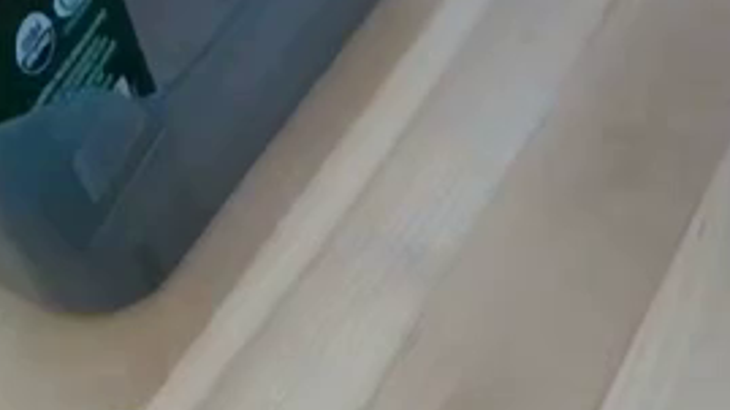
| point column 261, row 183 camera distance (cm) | 25 |
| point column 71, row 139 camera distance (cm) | 17 |
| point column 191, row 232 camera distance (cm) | 23 |
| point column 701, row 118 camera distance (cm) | 26 |
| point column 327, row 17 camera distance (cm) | 26 |
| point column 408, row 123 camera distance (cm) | 26 |
